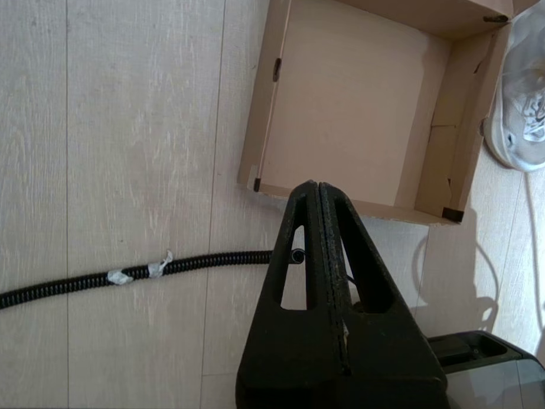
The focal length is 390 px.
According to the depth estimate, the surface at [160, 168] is 608 millimetres from the camera.
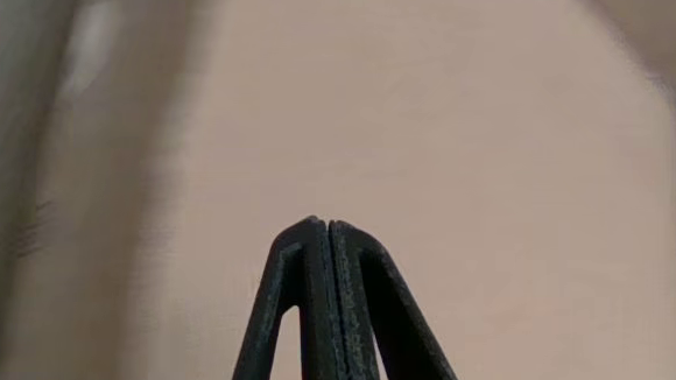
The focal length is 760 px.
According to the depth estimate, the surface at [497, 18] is 339 millimetres from the camera.
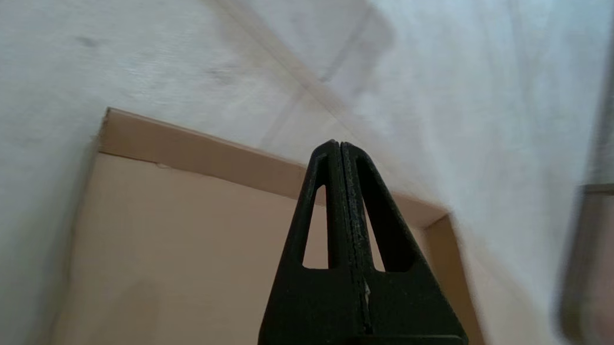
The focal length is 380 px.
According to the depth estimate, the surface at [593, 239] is 579 millimetres from the camera.
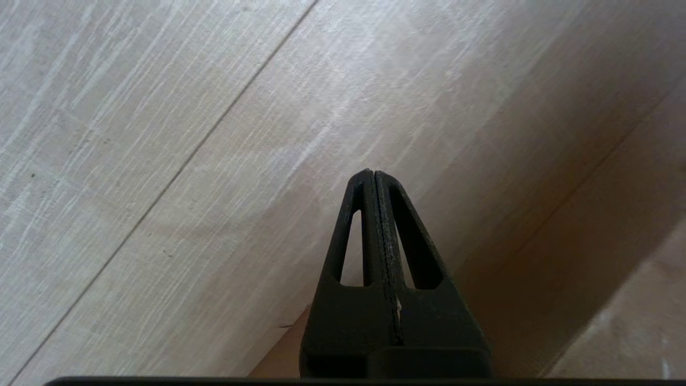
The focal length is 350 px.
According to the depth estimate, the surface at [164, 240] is 227 millimetres from the camera.
